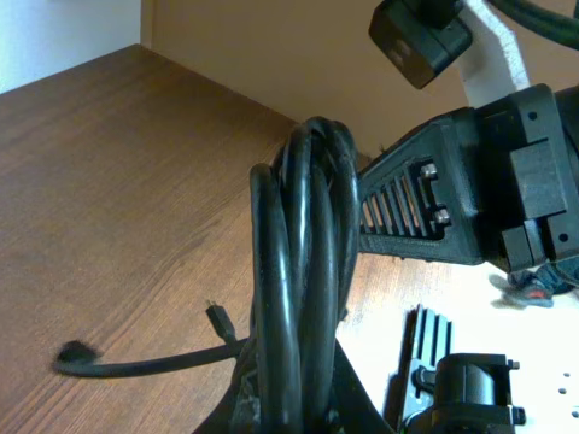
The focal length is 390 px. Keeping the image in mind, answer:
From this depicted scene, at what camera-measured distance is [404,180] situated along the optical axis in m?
0.173

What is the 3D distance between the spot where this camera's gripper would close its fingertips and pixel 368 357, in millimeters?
450

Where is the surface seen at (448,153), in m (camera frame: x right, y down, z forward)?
(0.067, -0.027, 0.162)

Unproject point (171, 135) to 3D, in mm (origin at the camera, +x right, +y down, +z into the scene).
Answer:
(-209, -145, 708)

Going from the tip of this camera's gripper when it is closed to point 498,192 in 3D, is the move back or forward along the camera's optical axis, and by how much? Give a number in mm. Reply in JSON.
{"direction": "forward", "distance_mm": 59}

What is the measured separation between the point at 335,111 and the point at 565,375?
65.0 cm

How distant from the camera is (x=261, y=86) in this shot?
2.854 ft

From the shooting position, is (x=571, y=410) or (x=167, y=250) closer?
(x=571, y=410)

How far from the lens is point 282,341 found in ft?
0.223

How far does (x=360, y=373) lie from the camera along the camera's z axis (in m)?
0.489

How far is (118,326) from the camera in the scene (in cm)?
44.4

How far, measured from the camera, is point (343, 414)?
0.199 ft

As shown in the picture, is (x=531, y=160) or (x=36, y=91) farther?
(x=36, y=91)

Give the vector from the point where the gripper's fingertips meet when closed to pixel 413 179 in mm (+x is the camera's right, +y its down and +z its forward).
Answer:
(52, -51, 76)

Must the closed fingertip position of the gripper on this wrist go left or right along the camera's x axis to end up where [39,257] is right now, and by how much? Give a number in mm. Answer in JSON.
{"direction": "left", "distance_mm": 299}

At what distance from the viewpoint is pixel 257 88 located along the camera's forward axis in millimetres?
877

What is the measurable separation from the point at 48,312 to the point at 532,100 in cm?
47.9

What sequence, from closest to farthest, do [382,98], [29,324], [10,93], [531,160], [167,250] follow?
[531,160] → [29,324] → [167,250] → [10,93] → [382,98]

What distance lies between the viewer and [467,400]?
0.325 m

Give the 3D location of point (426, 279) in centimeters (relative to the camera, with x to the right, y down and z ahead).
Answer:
(22.9, 10.4, 64.5)

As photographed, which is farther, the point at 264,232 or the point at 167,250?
the point at 167,250

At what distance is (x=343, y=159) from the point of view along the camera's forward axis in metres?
0.085

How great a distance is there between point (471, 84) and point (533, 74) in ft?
1.971

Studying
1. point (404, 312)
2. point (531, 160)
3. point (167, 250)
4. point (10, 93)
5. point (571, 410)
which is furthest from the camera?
point (10, 93)

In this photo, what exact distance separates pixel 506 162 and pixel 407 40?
71 millimetres

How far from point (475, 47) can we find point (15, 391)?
0.461m
